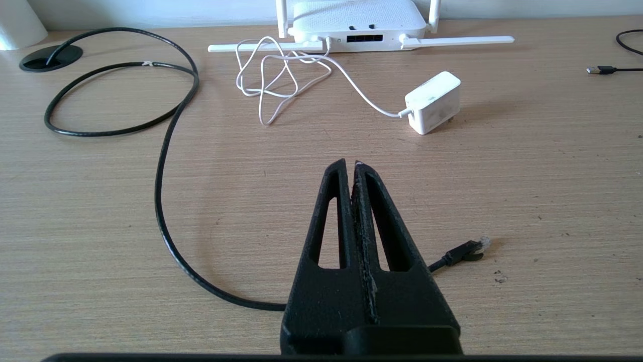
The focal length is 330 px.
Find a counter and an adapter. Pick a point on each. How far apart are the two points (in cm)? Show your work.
Counter: pixel (553, 191), depth ≈ 33.7 cm
Adapter: pixel (433, 102), depth ≈ 37.9 cm
Offset in the image plane ≈ 15.1 cm
Depth offset = 37.9 − 33.7 = 4.2 cm
Distance = √(offset in the image plane² + depth offset²) = √(15.1² + 4.2²) = 15.7 cm
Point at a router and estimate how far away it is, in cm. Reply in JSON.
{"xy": [357, 22], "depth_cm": 52.4}
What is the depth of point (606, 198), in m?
0.332
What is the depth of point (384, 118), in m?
0.420
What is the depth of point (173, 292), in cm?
27.8
